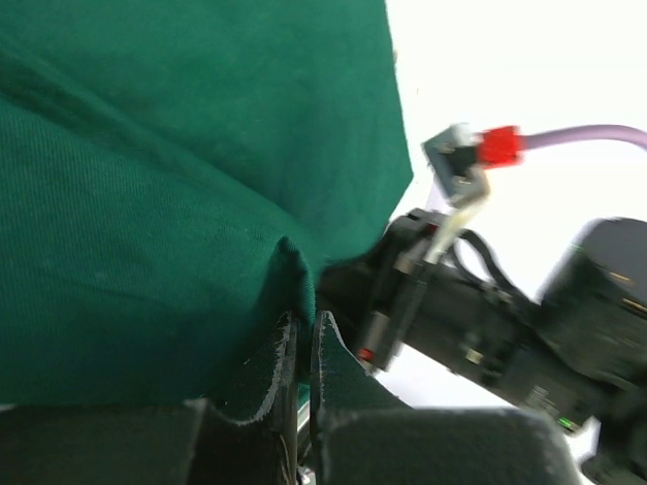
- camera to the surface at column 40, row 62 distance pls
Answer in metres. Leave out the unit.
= 0.118
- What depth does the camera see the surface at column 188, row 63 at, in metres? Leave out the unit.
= 0.163
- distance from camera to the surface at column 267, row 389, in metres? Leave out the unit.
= 0.079
